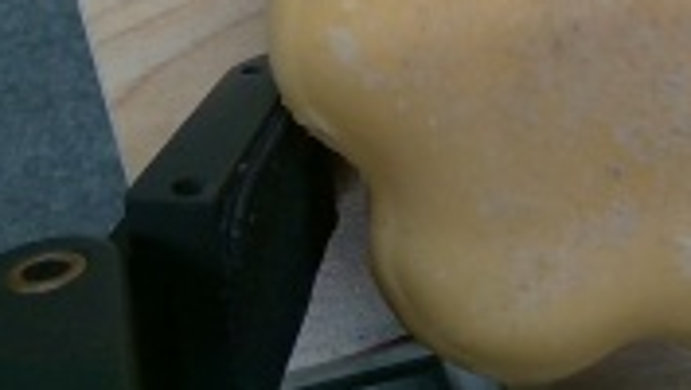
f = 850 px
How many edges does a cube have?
Twelve edges

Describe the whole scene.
A yellowish object with a curved, lobed edge and pale patches fills much of the right side. Dark gripper parts, one with a brass-coloured ring around a hole, are at the left and lower left. Behind them are a light wood-grained surface and a patch of blue-grey at the far left.

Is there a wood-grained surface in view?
Yes, part of a light wood-grained surface is visible.

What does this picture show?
It shows a close-up of a smooth, yellowish object with rounded lobes next to dark gripper parts, above a light wooden surface.

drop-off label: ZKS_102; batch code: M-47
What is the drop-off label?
The drop-off label is ZKS_102.

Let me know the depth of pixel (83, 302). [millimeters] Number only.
68

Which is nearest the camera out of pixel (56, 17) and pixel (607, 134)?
pixel (607, 134)

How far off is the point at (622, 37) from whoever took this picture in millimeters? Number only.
58

